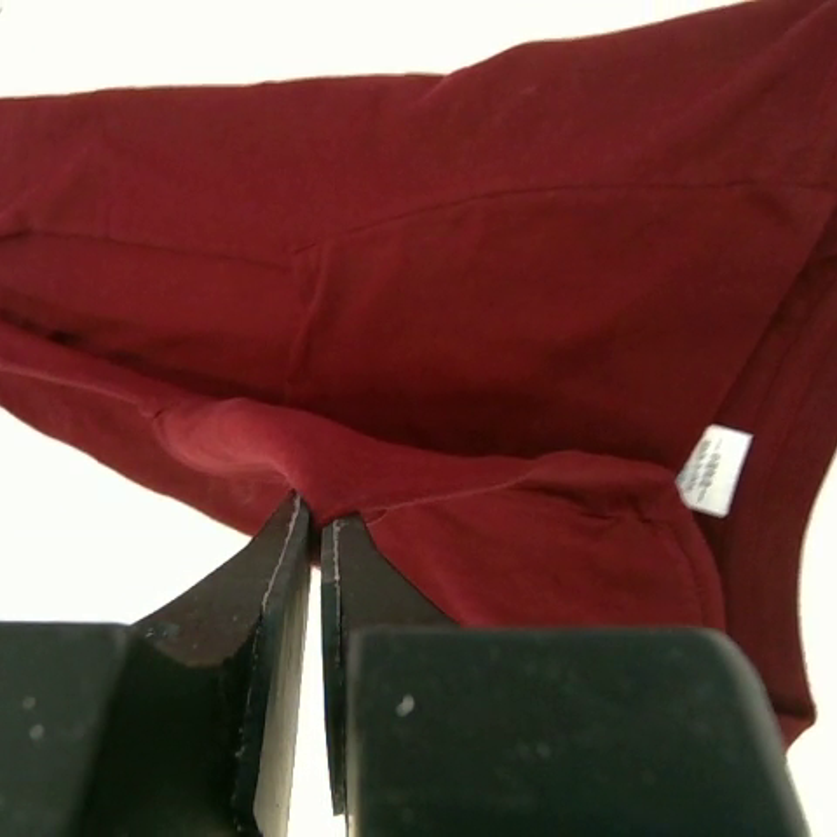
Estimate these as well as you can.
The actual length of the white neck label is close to 0.03 metres.
